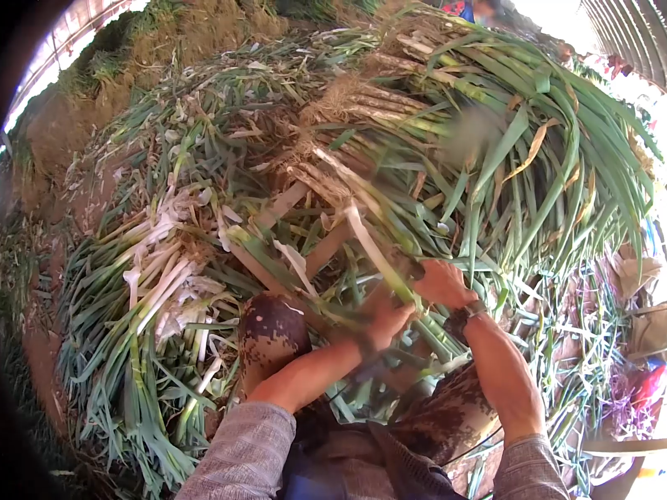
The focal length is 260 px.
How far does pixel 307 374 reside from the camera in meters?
0.353

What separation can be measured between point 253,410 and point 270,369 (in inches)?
4.42

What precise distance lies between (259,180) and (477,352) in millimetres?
982

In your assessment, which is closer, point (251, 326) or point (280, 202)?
point (251, 326)

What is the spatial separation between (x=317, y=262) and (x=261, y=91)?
3.870ft

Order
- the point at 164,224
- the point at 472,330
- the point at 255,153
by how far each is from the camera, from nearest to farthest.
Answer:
the point at 472,330, the point at 164,224, the point at 255,153

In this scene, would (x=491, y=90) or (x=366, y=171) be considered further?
(x=366, y=171)

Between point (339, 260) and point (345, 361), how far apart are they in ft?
1.788

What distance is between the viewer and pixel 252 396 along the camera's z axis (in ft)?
1.023

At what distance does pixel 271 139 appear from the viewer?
1.136m

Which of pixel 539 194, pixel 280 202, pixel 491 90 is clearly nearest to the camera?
pixel 491 90

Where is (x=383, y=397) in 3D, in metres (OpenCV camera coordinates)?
(0.155, 0.502, 0.752)

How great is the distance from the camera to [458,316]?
1.243ft

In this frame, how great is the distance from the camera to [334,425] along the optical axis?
438mm

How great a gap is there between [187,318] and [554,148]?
3.603 ft

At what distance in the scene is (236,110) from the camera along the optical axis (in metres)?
1.180

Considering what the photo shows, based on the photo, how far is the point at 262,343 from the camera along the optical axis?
0.380m

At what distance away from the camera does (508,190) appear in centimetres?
47.3

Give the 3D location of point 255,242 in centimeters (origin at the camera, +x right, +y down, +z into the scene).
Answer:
(-19.3, -1.9, 61.0)

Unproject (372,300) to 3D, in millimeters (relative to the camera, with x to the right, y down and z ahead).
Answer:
(87, 115, 572)

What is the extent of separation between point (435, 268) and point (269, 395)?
37.0 cm

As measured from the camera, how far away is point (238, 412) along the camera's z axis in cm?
26.7
